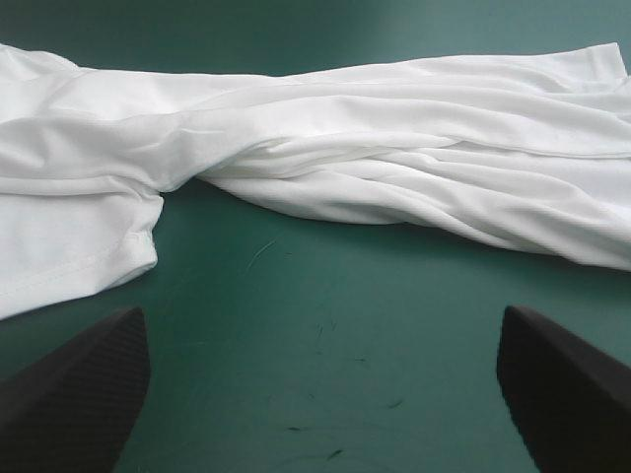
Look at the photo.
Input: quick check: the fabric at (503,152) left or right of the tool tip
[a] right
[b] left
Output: [a] right
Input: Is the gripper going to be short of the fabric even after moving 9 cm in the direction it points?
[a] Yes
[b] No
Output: [a] Yes
